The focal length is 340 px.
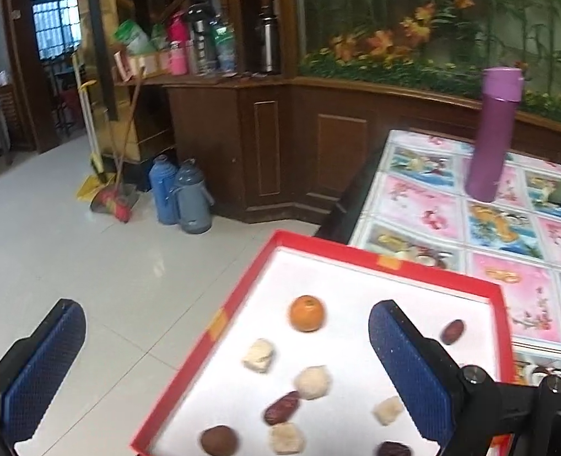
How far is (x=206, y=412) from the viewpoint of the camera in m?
0.224

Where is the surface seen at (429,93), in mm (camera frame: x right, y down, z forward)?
(635, -534, 1238)

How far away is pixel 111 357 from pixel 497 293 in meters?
1.232

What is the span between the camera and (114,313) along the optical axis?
127.4 cm

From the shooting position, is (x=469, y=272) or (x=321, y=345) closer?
(x=321, y=345)

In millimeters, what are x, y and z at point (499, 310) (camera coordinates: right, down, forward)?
(234, 89, 297)

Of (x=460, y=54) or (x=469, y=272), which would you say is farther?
(x=460, y=54)

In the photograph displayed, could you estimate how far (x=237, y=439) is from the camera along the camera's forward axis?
0.200 meters

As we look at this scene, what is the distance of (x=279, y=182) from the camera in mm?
1742

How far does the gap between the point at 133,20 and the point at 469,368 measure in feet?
6.611

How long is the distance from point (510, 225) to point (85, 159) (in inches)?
122.97

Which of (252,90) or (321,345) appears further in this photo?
(252,90)

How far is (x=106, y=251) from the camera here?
1.617 metres

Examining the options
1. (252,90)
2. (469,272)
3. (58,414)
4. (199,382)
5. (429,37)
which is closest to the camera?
(199,382)

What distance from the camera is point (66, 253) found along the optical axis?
158.4cm

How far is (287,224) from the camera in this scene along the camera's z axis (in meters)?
1.809

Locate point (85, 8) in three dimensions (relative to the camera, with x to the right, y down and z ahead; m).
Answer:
(-1.186, -1.391, 1.554)

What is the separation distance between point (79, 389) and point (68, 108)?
343.1 cm

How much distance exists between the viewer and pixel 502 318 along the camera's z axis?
284 mm

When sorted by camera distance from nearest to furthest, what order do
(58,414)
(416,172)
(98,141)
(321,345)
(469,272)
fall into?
(321,345) < (469,272) < (416,172) < (58,414) < (98,141)

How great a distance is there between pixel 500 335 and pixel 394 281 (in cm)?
13.4

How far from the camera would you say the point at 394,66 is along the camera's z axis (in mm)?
1292

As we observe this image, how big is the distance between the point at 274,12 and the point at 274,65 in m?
0.273
